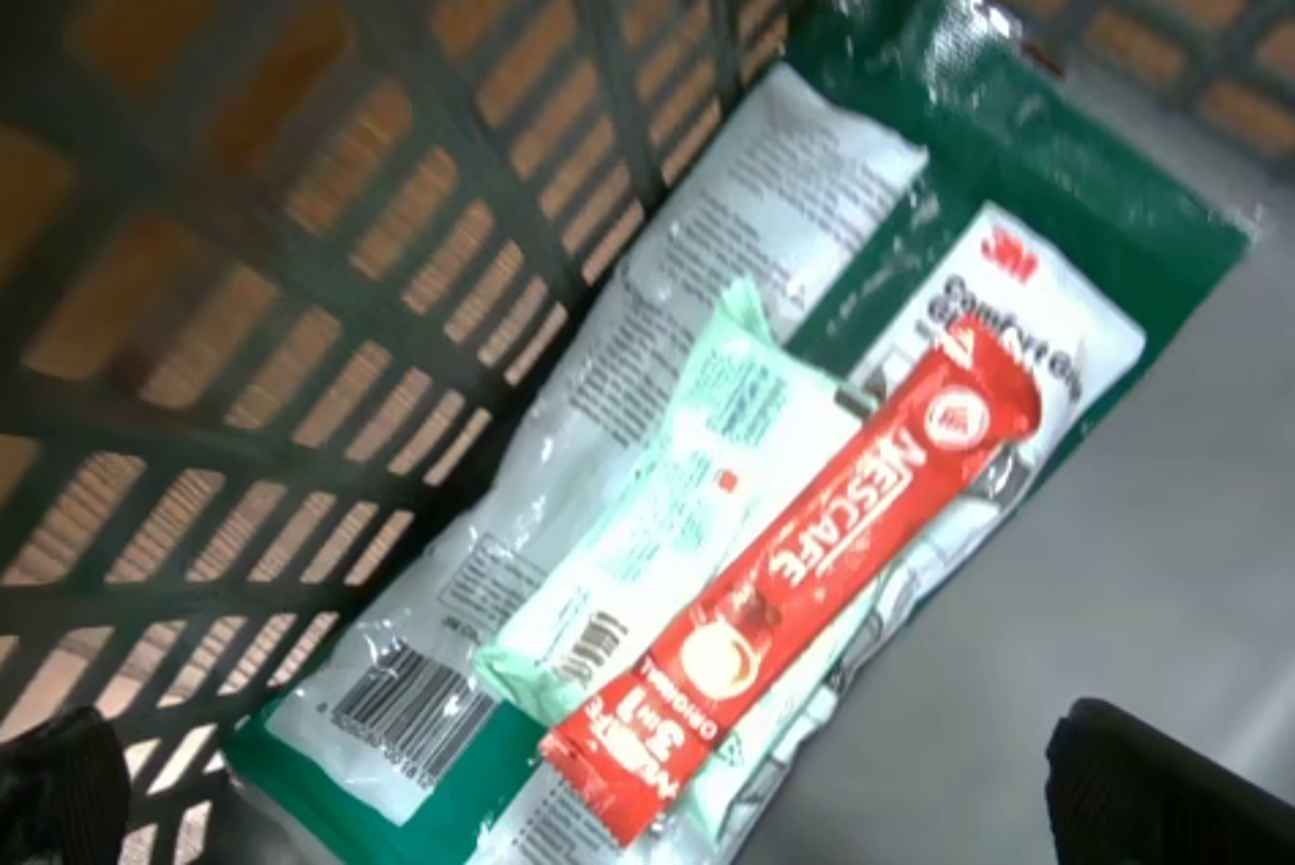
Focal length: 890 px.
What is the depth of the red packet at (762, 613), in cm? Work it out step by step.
True size ≈ 15.1 cm
Edges: (581, 795), (1014, 360)
Size in the image = √((1014 − 581)² + (795 − 360)²) = 614 px
Depth = focal length × true size / size in the image = 890 × 15.1 / 614 = 21.9 cm
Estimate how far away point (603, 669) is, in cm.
23.1
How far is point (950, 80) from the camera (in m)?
0.24
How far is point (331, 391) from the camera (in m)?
0.18
